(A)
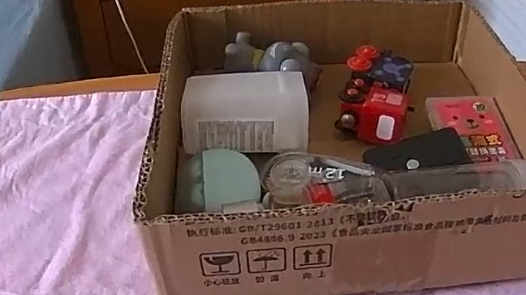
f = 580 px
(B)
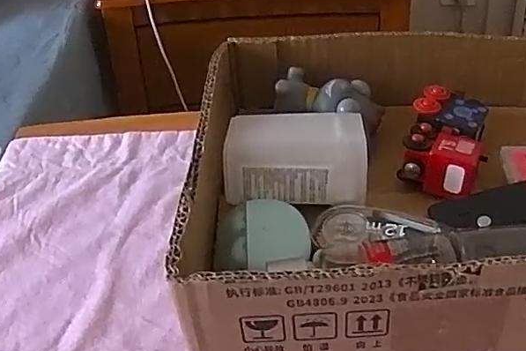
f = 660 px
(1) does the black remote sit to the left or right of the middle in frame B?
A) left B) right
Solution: B) right
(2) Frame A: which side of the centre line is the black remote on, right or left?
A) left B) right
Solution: B) right
